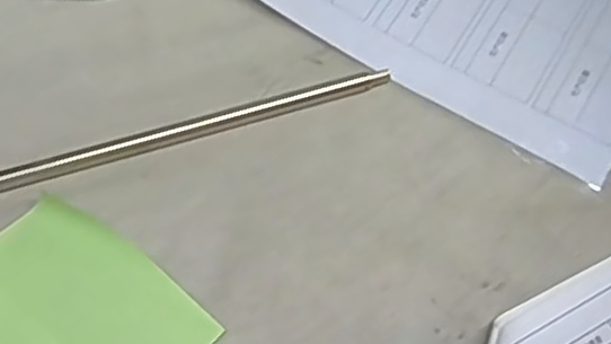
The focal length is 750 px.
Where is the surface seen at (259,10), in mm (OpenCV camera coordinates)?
(-20, -74, 351)

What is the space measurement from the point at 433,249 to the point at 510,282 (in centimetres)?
3.3

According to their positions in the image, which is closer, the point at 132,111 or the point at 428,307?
the point at 428,307

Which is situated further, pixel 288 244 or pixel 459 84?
pixel 459 84

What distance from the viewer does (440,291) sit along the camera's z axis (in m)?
0.292

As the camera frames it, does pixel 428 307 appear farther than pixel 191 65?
No

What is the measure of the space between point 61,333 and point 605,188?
0.223m

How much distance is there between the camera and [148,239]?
0.300 metres

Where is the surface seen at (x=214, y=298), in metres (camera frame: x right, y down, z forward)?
(-0.034, 0.048, 0.290)

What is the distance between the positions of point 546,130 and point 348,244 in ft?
0.330

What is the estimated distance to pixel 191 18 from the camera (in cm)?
34.9

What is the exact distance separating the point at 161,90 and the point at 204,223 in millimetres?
66

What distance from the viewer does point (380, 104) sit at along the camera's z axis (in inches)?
12.95

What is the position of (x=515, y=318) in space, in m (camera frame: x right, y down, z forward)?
(0.080, 0.055, 0.278)

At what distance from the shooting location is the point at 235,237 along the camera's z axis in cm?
30.2

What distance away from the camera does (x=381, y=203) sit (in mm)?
308

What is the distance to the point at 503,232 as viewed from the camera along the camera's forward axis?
30.1 cm

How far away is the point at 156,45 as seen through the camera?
343 millimetres

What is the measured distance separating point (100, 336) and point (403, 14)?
0.192 m

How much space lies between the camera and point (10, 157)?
0.319m

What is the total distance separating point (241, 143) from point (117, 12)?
0.087m
